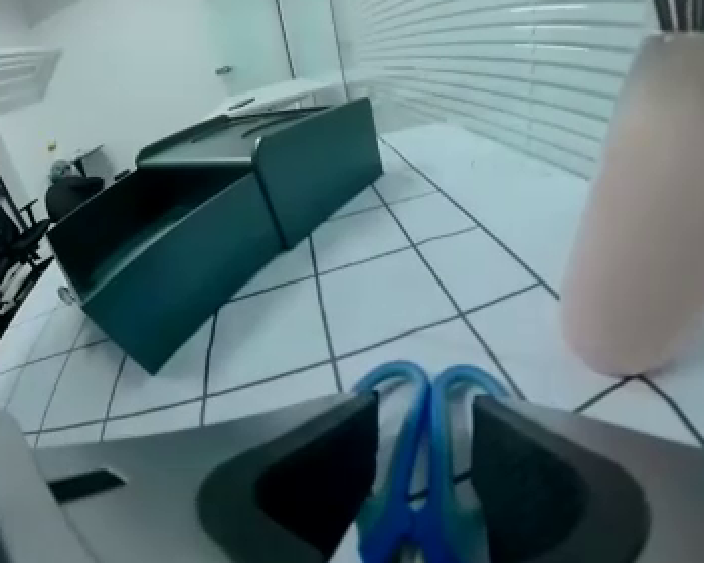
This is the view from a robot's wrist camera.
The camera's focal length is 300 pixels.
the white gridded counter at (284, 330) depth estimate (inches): 6.8
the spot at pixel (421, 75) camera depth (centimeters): 49.7
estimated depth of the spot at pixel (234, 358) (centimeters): 16.4
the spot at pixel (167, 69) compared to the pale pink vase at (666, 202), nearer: pale pink vase at (666, 202)
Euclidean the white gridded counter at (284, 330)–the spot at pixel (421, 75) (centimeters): 56.1
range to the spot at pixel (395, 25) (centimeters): 50.6
